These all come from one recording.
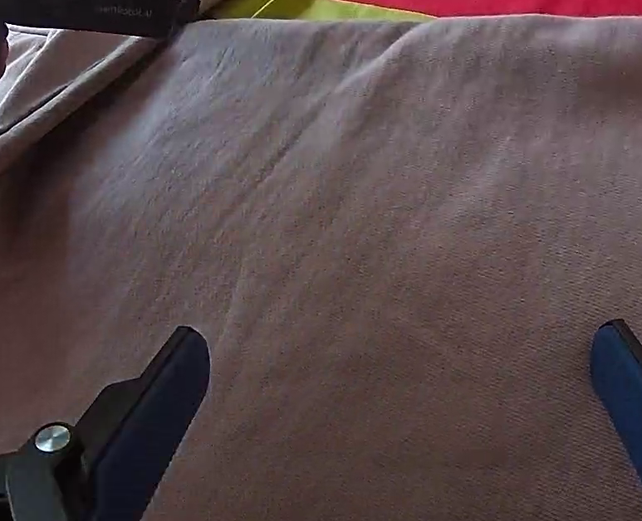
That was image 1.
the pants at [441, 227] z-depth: 15.0 centimeters
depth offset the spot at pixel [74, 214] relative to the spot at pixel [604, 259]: 9.2 centimeters
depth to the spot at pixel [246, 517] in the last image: 12.6 centimeters
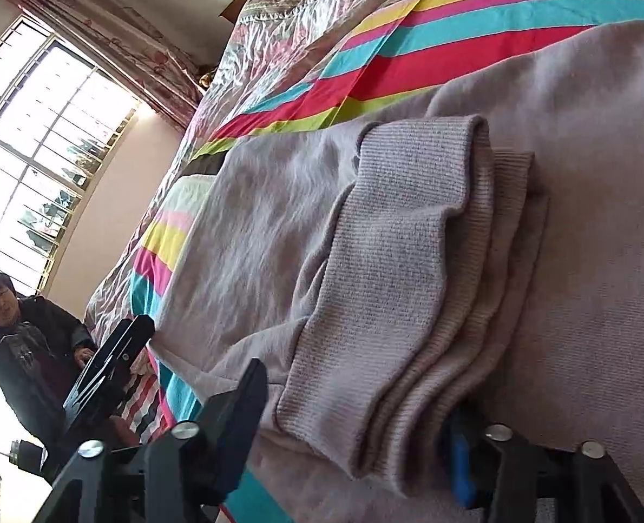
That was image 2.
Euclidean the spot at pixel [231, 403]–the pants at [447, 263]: 8.1 centimeters
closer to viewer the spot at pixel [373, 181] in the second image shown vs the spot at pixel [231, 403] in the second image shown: the spot at pixel [231, 403] in the second image shown
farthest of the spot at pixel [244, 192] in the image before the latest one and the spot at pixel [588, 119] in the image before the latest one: the spot at pixel [244, 192] in the image before the latest one
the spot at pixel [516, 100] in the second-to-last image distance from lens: 15.4 centimeters
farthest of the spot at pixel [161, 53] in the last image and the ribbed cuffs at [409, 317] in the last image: the spot at pixel [161, 53] in the last image
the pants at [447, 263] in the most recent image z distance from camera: 10.5 centimeters
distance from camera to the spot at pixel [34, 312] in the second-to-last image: 19.4 centimeters
